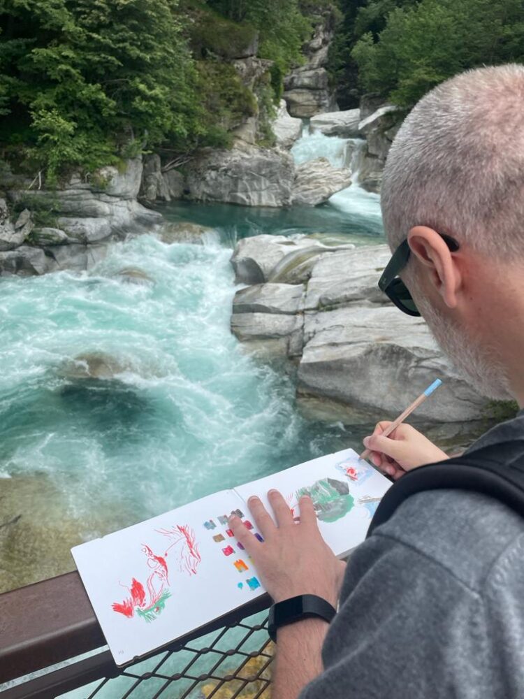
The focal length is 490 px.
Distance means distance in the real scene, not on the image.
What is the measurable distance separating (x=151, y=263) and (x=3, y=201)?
309cm

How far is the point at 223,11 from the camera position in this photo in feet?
55.5

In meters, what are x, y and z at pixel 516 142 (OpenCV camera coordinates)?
(0.39, -0.32, 0.76)

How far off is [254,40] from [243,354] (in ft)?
43.6

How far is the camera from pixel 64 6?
10.7 meters

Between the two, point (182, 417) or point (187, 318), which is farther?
point (187, 318)

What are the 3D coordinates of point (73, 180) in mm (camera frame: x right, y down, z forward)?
(-4249, -3808, 11164)

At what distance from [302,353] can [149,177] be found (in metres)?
9.27

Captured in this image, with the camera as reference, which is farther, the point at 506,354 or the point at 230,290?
the point at 230,290

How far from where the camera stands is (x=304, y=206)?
16266 mm

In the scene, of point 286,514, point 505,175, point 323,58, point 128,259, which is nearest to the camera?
point 505,175

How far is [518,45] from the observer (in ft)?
61.2

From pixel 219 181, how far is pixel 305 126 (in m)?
9.69

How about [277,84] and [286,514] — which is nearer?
[286,514]

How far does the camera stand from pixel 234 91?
15.6m

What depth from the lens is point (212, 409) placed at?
6.81 m

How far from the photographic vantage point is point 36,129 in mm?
11188

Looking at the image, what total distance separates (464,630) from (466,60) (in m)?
23.7

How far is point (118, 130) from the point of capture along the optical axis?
1238 centimetres

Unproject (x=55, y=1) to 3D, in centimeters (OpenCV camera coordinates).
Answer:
(-429, -722, 1027)

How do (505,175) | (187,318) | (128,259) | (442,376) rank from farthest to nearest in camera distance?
1. (128,259)
2. (187,318)
3. (442,376)
4. (505,175)

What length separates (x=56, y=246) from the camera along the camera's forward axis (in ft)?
33.7

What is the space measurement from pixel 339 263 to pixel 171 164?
28.6 ft
